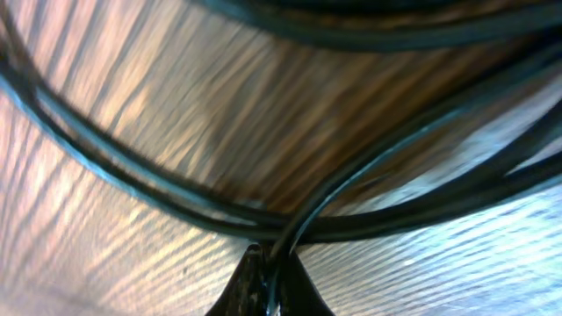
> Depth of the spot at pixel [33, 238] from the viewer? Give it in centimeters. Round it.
Approximately 14 centimeters.
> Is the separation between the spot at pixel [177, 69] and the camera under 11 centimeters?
yes
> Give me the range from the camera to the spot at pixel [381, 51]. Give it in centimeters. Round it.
I'd say 6 centimeters.
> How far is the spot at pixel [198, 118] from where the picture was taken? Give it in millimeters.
77 millimeters or so.
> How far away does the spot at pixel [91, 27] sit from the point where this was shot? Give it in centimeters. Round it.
About 7 centimeters.
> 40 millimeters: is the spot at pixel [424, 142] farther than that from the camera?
yes
